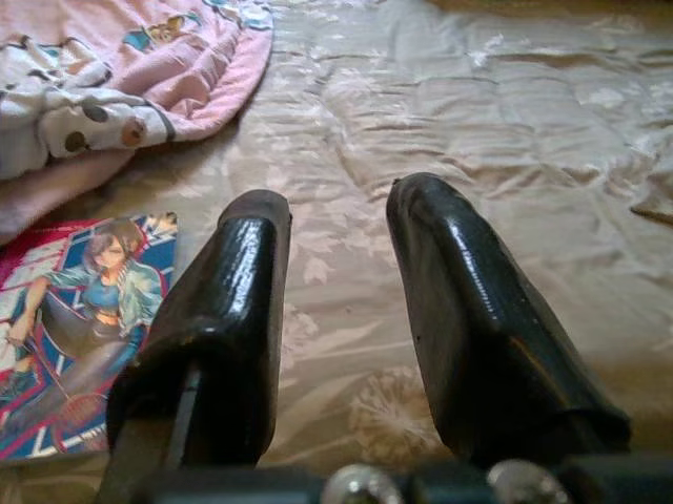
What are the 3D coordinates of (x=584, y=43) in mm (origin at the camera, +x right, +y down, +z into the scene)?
(476, -398, 801)

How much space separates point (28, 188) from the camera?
1.235 feet

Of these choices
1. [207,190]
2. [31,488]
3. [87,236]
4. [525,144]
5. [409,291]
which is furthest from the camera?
[525,144]

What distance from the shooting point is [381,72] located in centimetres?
65.8

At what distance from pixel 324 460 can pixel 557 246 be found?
12.56 inches

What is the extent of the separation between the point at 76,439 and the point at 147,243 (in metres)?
0.166

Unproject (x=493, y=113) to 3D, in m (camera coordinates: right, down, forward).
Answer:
(0.231, -0.199, 0.612)

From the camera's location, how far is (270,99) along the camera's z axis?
22.74 inches

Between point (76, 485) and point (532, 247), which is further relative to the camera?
point (532, 247)

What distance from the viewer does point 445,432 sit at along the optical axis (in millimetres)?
82

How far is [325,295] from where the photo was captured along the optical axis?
378 mm

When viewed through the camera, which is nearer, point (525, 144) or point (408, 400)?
point (408, 400)

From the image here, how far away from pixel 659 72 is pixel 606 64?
97 mm

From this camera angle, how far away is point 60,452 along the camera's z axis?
273 mm

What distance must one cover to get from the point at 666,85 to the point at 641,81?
0.039 meters

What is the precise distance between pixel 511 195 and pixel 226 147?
1.119 feet

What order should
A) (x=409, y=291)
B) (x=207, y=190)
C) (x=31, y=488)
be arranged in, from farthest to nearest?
(x=207, y=190)
(x=31, y=488)
(x=409, y=291)

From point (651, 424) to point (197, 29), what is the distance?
2.473 ft

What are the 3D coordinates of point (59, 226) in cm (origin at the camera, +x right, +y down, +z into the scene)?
(-25.2, -2.2, 38.4)

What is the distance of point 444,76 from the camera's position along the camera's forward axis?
2.202 ft

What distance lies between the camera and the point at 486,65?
2.325 feet

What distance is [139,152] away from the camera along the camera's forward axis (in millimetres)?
469

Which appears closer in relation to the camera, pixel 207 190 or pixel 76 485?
pixel 76 485
